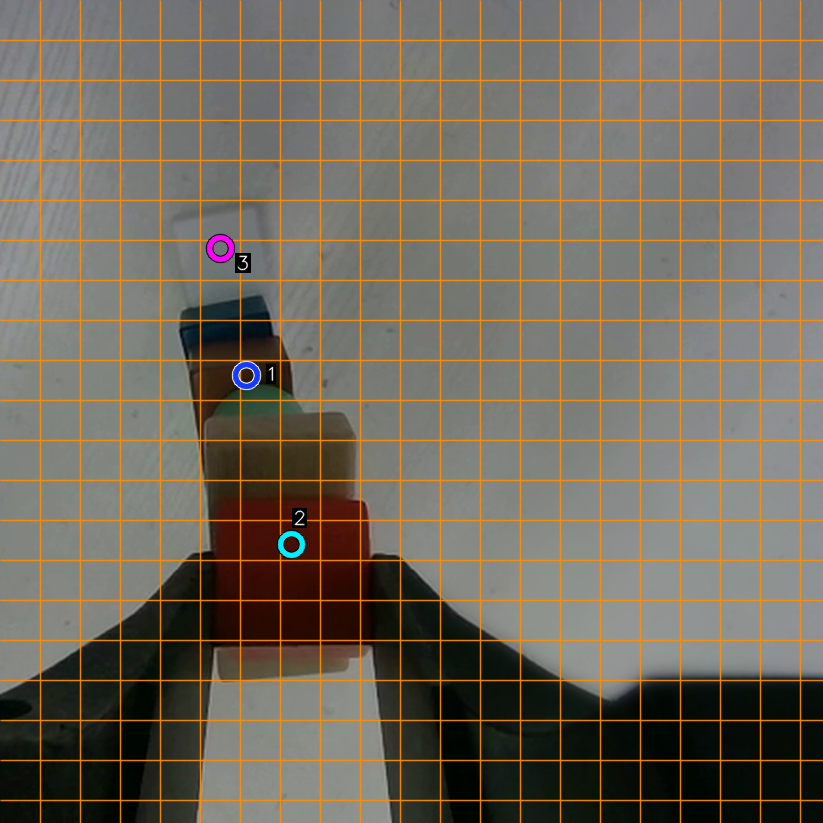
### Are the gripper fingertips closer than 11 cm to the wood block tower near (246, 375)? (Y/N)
Y

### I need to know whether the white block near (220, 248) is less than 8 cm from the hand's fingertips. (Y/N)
N

